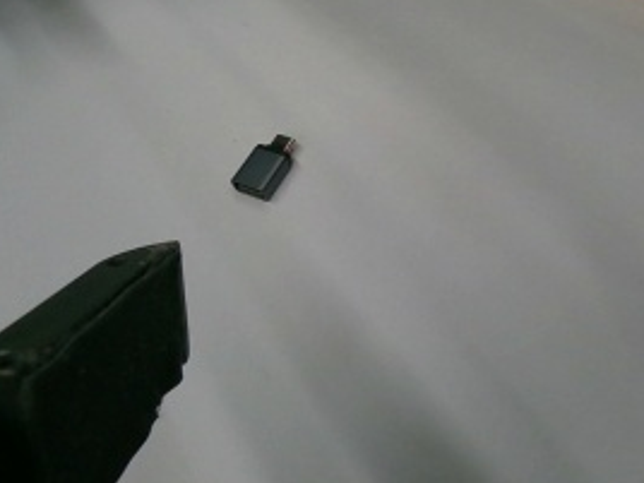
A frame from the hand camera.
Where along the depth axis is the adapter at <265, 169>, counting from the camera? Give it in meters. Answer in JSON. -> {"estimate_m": 0.185}
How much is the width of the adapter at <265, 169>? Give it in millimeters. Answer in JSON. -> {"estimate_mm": 15}
